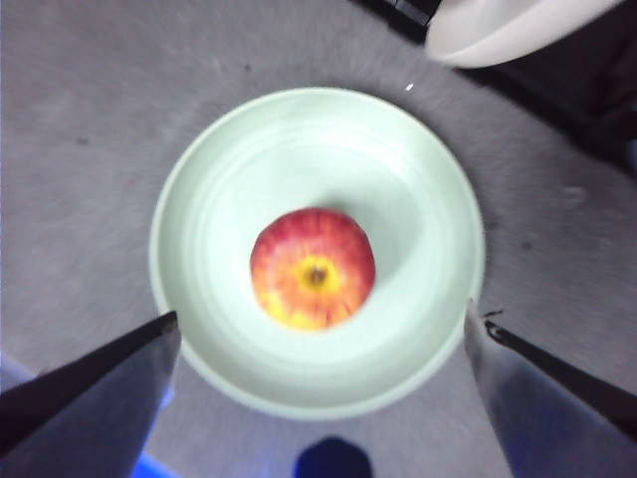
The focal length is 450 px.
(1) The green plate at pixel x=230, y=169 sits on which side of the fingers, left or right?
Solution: Pretty sure it's left.
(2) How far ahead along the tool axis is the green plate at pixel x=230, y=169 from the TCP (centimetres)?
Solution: 17.4 centimetres from the fingertips.
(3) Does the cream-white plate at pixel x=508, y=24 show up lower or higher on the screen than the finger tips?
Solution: The cream-white plate at pixel x=508, y=24 is higher in the picture.
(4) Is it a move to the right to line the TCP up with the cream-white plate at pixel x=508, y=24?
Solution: yes
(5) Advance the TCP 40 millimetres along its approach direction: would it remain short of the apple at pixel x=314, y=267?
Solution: yes
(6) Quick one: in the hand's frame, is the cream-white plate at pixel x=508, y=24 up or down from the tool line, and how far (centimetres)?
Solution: Go 8.6 centimetres up.
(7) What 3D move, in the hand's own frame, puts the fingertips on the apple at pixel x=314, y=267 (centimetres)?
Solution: The gripper should go 0.6 centimetres left, 2.5 centimetres down and 9.3 centimetres forward.
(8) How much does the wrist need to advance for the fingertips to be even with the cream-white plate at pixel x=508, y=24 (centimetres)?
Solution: The cream-white plate at pixel x=508, y=24 is 7.1 centimetres ahead.
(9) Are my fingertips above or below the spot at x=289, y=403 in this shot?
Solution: The fingertips appear above the spot at x=289, y=403 in the shot.
